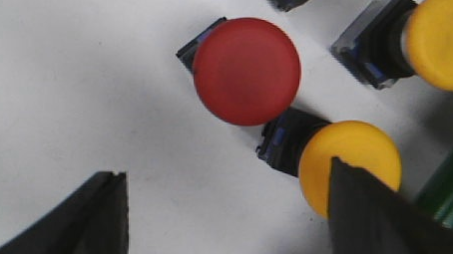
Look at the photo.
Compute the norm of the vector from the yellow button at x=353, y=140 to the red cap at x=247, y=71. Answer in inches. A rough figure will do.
2 inches.
